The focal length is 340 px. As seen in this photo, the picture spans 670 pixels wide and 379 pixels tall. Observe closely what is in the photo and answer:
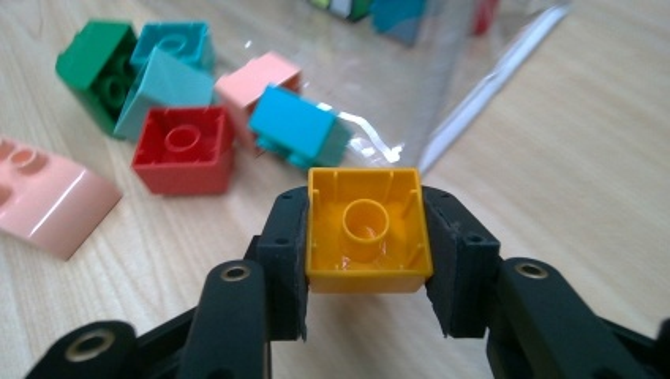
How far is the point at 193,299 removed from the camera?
0.403 ft

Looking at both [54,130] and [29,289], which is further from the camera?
[54,130]

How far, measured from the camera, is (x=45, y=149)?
0.158m

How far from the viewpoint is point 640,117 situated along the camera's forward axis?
0.183 meters

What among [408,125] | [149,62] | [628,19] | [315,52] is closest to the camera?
[149,62]

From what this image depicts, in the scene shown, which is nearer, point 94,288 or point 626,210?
point 94,288

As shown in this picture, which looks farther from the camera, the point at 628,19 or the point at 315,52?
the point at 628,19

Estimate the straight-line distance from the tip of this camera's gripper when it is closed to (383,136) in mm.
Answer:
67

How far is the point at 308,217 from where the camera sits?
88mm

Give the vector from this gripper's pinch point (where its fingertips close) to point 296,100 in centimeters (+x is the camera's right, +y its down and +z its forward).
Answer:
(-2.3, -4.0, 1.8)

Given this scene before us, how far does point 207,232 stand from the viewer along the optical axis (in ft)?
0.450

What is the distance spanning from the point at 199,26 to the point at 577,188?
20.0 centimetres

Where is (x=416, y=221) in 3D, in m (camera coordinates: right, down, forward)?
(0.021, 0.008, 0.088)

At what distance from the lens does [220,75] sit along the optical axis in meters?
0.190

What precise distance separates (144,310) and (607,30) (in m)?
0.310

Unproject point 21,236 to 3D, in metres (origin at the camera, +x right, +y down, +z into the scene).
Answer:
(-0.108, 0.016, 0.117)

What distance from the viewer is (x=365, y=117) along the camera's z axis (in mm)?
176

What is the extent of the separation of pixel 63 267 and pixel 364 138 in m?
0.134

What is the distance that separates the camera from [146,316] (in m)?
0.119

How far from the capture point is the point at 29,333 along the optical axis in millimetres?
115

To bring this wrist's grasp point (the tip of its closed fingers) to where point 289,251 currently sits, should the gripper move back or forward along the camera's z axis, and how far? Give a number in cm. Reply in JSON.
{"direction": "back", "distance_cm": 4.4}

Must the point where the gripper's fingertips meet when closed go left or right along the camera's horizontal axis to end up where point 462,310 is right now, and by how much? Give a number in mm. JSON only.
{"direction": "right", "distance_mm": 18}

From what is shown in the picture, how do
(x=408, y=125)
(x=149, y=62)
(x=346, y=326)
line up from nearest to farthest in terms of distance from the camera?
(x=346, y=326) → (x=149, y=62) → (x=408, y=125)

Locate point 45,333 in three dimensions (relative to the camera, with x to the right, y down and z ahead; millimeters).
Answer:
(-97, 49, 115)

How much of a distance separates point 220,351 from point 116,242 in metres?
0.111

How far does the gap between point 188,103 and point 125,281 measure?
7.7 cm

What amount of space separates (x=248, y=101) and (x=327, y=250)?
74 millimetres
